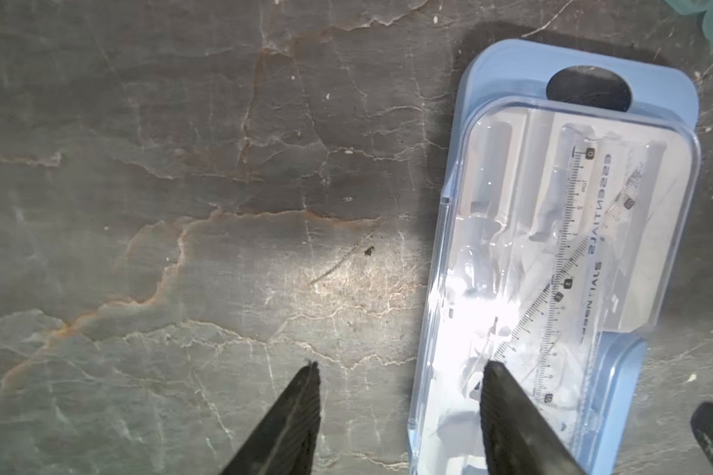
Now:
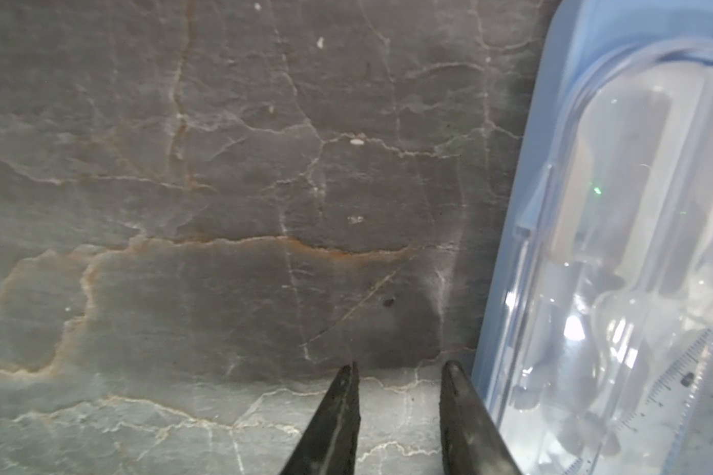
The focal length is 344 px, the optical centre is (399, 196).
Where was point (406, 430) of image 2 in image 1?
[383, 346]
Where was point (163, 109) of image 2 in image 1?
[237, 134]
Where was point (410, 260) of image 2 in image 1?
[381, 224]
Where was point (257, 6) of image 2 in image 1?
[293, 77]
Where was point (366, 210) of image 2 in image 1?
[354, 193]
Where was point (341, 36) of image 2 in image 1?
[339, 92]
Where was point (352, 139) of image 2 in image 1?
[346, 151]
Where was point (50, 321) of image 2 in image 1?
[156, 267]
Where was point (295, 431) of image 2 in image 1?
[308, 346]
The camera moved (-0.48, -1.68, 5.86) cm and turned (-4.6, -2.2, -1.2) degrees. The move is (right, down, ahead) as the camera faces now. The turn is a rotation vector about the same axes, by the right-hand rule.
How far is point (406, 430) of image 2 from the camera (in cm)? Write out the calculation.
Match in image 1: (383, 346)
Lens distortion: small, but non-square pixels can throw off triangulation
Estimated depth ≈ 10.9 cm
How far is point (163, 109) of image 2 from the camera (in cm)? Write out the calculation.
Match in image 1: (237, 134)
Lens distortion: small
Corrected for the turn = (237, 134) rotated by (4.6, 2.2, 1.2) degrees = (252, 103)
Shift in x = 252 - 163 = 89 px
Pixels from centre = 252 - 399 = -147 px
Depth = (focal length · move right - pixels from centre · move ahead) / shift = (344 · (-0.48) - (-147) · 5.86) / 89 = (-165.12 - (-861.42)) / 89 = 696.3 / 89 = 7.8 cm
